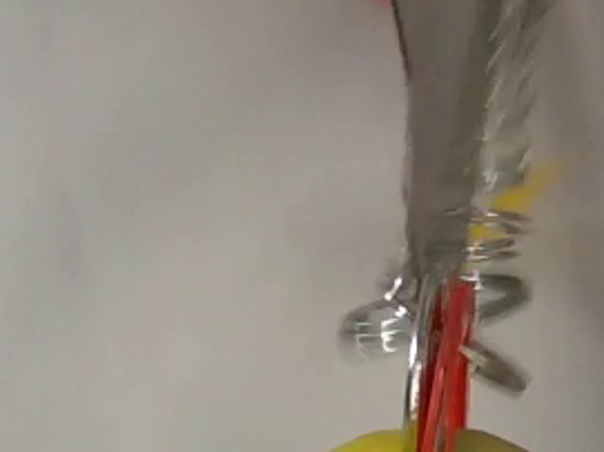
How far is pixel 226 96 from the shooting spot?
200mm

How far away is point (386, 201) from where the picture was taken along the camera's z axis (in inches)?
7.86

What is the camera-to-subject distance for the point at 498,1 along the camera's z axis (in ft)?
0.665

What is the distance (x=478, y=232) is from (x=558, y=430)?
0.160 feet

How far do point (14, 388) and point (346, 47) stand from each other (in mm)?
103

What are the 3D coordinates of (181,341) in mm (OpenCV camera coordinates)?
(-25, 25, 197)

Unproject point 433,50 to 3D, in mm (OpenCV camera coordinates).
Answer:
(31, -41, 201)

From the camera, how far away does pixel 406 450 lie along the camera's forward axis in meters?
0.085

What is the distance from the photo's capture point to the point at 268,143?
200mm

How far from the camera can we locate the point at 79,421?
195 mm

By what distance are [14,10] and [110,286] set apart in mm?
65

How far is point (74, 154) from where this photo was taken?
0.651ft

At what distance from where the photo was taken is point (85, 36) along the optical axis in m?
0.200

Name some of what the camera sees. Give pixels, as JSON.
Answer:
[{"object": "keyring", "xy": [460, 110]}, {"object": "keys", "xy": [437, 401]}]
